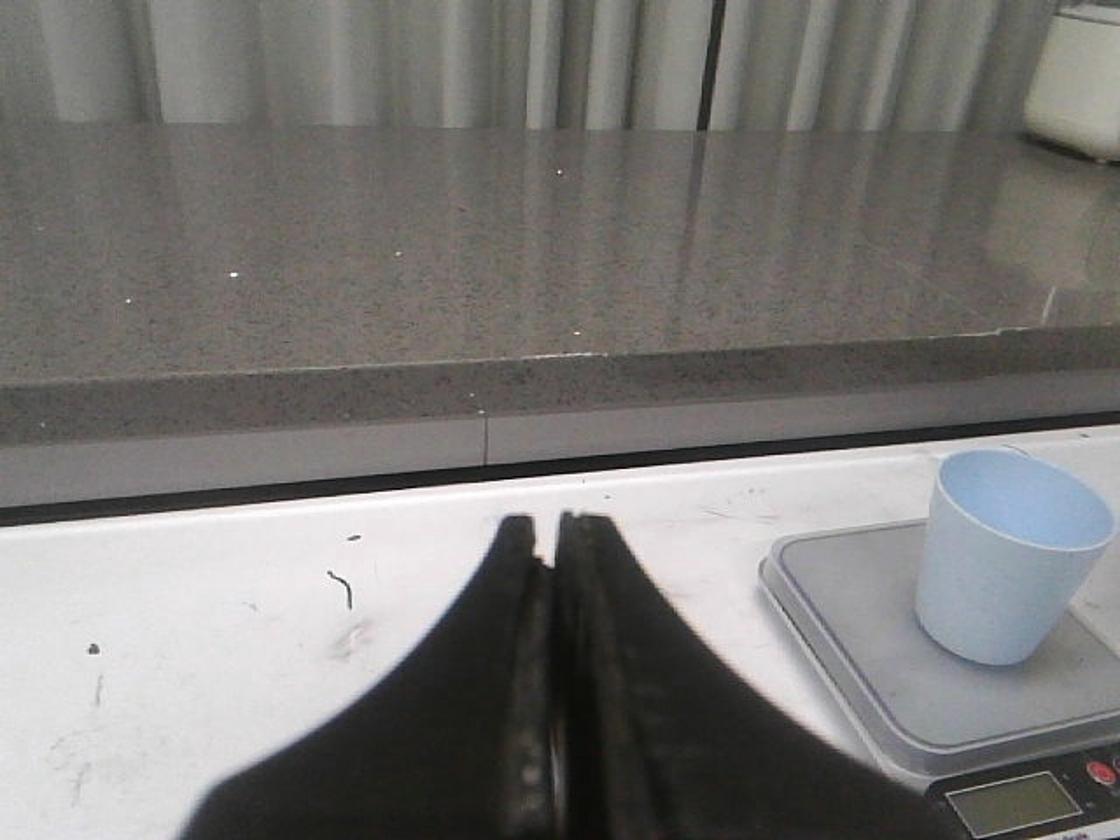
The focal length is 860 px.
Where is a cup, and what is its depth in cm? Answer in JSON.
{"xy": [1017, 515], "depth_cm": 41.5}
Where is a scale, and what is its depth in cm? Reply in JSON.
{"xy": [1008, 744], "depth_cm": 38.1}
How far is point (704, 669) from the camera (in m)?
0.081
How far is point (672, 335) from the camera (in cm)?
58.3
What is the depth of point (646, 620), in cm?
9.0
